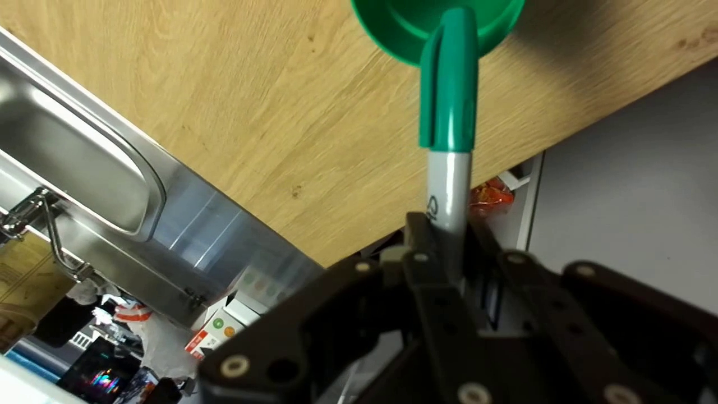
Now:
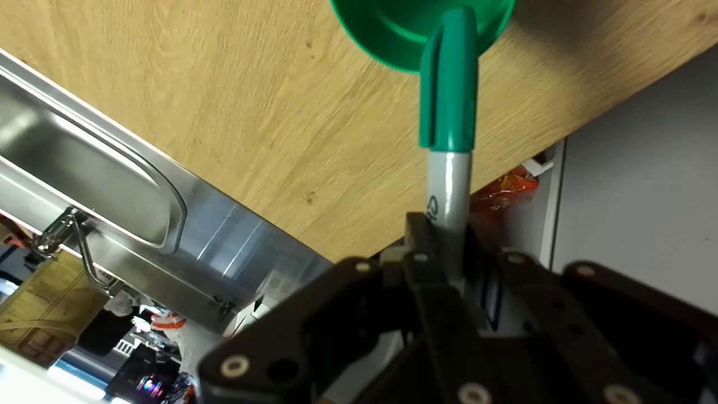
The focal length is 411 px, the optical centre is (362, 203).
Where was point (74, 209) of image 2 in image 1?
[45, 189]
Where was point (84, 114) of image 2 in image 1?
[68, 90]
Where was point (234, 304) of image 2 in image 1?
[205, 298]
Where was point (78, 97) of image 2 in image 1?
[63, 73]
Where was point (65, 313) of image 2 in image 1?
[26, 297]
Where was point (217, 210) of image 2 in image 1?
[197, 198]
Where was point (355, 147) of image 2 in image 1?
[346, 143]
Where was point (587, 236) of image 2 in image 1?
[558, 250]
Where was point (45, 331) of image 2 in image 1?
[2, 314]
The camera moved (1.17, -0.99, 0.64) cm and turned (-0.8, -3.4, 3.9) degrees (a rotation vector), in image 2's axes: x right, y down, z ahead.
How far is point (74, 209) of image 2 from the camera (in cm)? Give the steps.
Same point in image 1: (45, 189)
Lens distortion: small
With the camera's turn undone = (45, 189) rotated by (0.8, 3.4, -3.9) degrees = (82, 204)
Parallax in x = 82 - 74 = 8 px, too small to triangulate
Depth ~ 89.6 cm
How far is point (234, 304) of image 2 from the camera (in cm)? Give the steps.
Same point in image 1: (205, 298)
Lens distortion: small
With the camera's turn undone = (205, 298) rotated by (0.8, 3.4, -3.9) degrees = (239, 300)
Parallax in x = 239 - 234 = 5 px, too small to triangulate
Depth ~ 101.1 cm
